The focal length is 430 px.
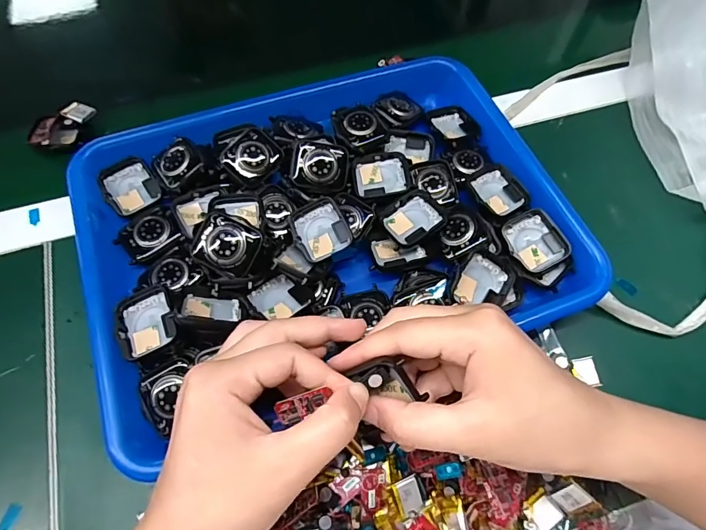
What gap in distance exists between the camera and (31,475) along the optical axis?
262 millimetres

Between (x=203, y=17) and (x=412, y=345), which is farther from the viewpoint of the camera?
(x=203, y=17)

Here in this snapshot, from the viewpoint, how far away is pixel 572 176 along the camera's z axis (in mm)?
371

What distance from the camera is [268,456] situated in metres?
0.18

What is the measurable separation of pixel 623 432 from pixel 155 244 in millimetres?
296

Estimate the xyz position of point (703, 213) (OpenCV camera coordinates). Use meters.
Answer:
(0.279, -0.041, 0.345)

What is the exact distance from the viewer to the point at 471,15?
1776 millimetres

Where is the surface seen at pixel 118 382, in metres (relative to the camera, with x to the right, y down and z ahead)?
(-0.137, 0.068, 0.252)

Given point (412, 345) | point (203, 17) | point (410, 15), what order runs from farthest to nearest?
1. point (410, 15)
2. point (203, 17)
3. point (412, 345)

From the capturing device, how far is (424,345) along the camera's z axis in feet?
0.67

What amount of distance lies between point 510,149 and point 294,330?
229mm

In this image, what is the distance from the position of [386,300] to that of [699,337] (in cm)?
23.7

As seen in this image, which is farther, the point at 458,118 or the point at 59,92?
the point at 59,92

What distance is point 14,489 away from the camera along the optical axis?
0.853ft

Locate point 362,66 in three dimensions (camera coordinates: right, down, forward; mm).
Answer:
(30, -605, 1316)

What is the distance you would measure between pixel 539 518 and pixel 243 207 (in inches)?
10.41

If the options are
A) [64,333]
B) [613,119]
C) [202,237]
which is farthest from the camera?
[613,119]

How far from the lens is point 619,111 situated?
405 millimetres

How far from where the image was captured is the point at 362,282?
300 millimetres

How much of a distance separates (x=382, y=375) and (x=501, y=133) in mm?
234

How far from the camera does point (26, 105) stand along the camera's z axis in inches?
54.96

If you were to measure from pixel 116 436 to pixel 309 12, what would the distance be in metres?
1.18

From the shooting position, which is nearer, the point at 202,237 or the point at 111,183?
the point at 202,237
